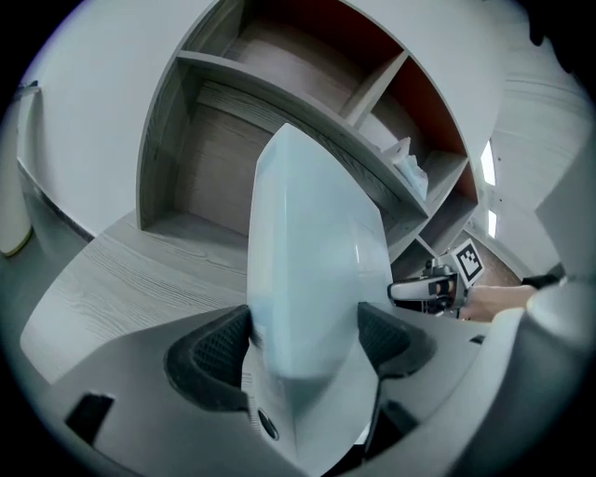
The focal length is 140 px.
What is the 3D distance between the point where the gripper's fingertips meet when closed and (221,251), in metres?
0.281

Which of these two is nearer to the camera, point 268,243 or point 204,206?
point 268,243

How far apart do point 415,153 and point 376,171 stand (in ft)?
0.673

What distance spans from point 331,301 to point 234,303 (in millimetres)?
224

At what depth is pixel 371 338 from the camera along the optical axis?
6.4 cm

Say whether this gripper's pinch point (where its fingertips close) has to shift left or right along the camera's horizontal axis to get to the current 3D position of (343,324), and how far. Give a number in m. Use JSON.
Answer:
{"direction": "right", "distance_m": 0.020}

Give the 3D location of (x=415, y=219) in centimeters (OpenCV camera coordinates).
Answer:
(32.6, -5.3, 32.9)

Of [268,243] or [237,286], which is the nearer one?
[268,243]

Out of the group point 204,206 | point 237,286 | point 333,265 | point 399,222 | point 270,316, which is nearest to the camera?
point 270,316

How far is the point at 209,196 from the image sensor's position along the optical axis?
325 millimetres

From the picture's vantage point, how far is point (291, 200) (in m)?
0.074

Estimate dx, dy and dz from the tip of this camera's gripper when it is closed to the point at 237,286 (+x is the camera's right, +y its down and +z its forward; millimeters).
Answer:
(-136, 45, 154)

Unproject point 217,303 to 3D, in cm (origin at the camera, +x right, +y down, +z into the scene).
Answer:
(-14.5, 11.5, 21.4)

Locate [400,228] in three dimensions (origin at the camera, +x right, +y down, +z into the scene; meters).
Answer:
(0.300, -0.029, 0.366)

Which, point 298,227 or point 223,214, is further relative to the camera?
point 223,214

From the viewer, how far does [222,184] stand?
12.46 inches

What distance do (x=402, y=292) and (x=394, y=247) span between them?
0.239 meters

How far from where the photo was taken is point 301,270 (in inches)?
2.66

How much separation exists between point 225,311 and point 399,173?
1.058 ft

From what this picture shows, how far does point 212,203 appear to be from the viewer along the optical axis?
1.109ft

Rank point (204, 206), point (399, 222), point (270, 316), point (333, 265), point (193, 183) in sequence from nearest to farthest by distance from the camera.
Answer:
1. point (270, 316)
2. point (333, 265)
3. point (193, 183)
4. point (204, 206)
5. point (399, 222)

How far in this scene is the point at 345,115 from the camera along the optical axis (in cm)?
21.1

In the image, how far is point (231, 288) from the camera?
0.253 metres

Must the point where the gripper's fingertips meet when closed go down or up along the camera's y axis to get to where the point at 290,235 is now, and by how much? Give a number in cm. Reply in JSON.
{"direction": "up", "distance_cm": 5.5}

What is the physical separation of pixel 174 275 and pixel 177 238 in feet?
0.325

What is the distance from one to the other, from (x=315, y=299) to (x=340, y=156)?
1.100 feet

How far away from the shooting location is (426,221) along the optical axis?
301 mm
